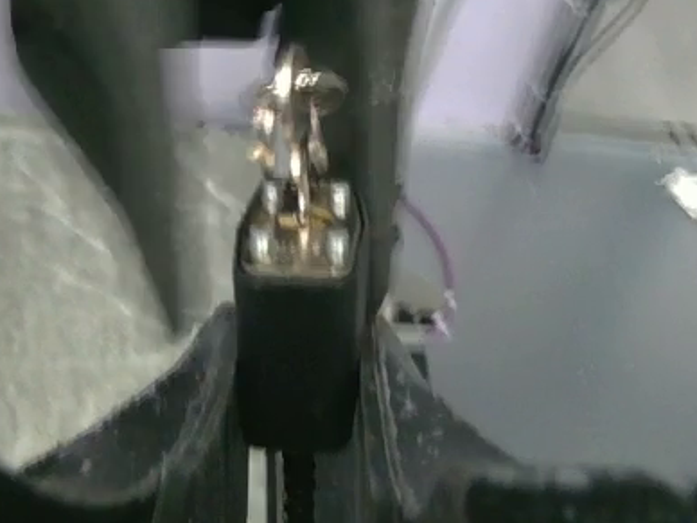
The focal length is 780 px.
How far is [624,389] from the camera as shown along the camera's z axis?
0.68 meters

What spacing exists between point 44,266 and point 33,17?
0.55 meters

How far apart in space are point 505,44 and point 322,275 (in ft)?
2.64

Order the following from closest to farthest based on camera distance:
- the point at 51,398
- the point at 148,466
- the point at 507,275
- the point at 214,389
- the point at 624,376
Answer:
the point at 148,466 → the point at 214,389 → the point at 51,398 → the point at 624,376 → the point at 507,275

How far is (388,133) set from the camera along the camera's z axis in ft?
0.45

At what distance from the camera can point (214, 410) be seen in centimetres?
9.3

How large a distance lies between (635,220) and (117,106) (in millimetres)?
802

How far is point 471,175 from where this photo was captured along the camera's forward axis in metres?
0.86

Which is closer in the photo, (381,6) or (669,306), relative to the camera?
(381,6)

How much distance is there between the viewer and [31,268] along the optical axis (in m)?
0.66

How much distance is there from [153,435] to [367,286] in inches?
2.07

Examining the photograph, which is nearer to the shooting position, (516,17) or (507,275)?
(507,275)

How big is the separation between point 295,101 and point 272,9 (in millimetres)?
81

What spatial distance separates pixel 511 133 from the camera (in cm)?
91.1

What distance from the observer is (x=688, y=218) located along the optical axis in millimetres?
872

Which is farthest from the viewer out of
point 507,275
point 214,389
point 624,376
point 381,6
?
point 507,275

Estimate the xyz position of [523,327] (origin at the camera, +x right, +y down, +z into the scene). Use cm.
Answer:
(15.9, 6.0, 70.7)

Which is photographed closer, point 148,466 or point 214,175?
point 148,466

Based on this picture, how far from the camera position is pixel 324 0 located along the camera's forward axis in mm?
149

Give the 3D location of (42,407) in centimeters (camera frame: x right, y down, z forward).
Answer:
(-22.5, 10.6, 57.1)

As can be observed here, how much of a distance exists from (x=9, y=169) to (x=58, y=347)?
22.7cm

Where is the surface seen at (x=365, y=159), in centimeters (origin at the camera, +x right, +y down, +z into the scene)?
(0.3, -1.8, 13.6)

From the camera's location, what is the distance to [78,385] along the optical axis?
58.9 cm
